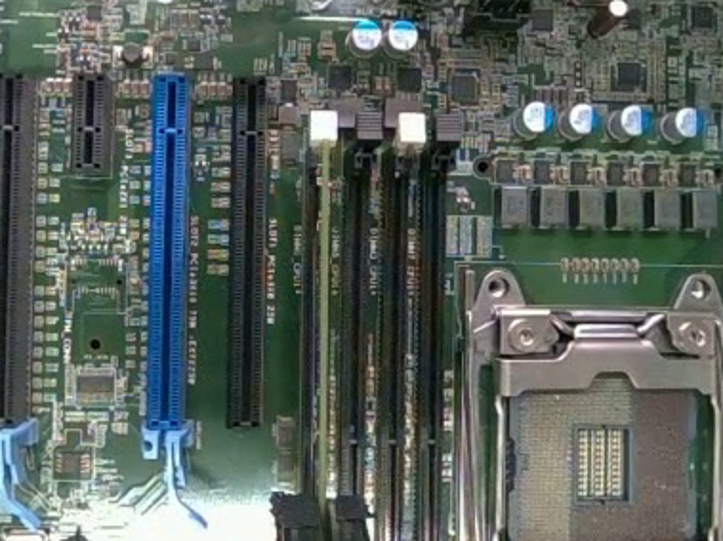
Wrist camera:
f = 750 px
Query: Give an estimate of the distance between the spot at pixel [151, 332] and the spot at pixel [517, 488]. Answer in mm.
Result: around 105mm
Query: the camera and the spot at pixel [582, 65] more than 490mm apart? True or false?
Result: false
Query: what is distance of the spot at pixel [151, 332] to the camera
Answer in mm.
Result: around 190mm
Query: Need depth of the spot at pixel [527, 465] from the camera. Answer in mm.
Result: around 207mm
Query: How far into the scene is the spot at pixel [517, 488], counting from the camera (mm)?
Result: around 207mm
